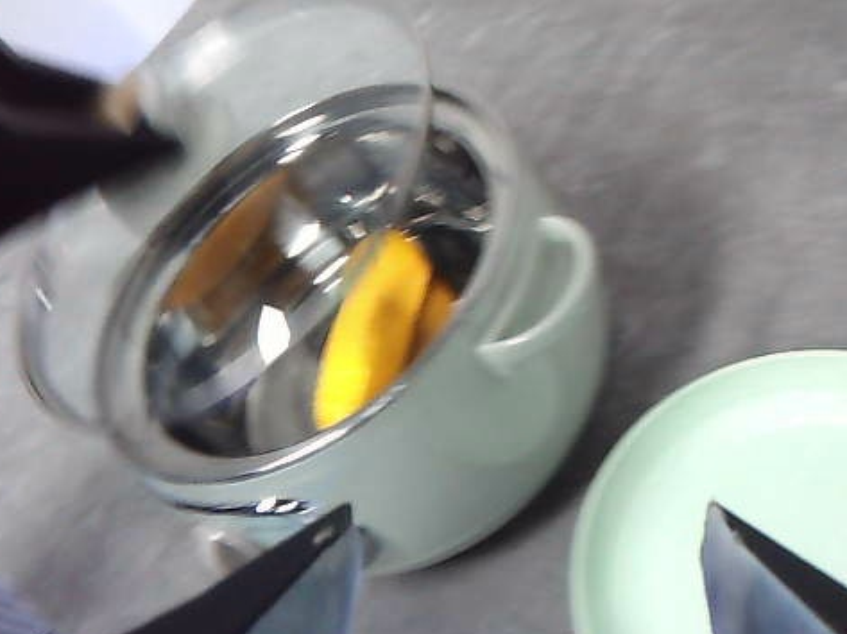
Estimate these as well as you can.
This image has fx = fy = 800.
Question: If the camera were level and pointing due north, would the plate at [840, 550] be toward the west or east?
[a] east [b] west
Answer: a

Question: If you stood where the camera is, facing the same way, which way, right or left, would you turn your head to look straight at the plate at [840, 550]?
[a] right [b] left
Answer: a

